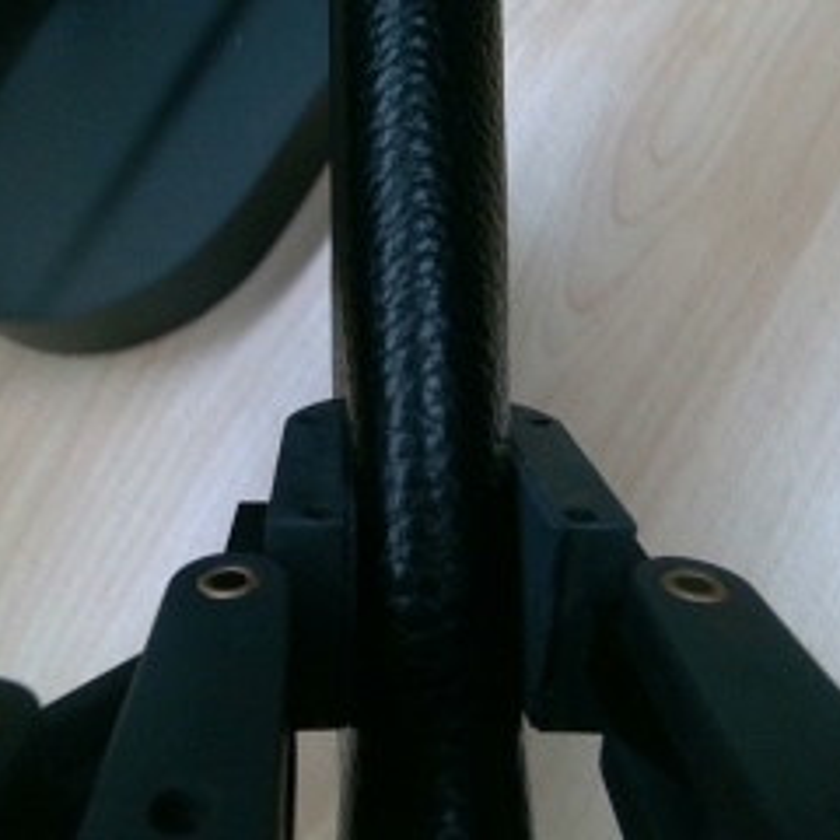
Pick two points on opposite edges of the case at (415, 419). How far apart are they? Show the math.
Actual size: about 1.8 cm
Edges: (350, 422), (504, 417)
Apparent size = sqrt((504 - 350)^2 + (422 - 417)^2) = 154 px
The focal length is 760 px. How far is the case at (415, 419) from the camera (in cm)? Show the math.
Distance from the camera = focal length * actual size / apparent size = 760 * 1.8 / 154 = 8.9 cm
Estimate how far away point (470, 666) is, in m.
0.084
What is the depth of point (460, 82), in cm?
9.4
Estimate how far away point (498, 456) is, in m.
0.091
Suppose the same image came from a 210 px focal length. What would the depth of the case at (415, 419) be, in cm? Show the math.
Distance from the camera = focal length * actual size / apparent size = 210 * 1.8 / 154 = 2.5 cm
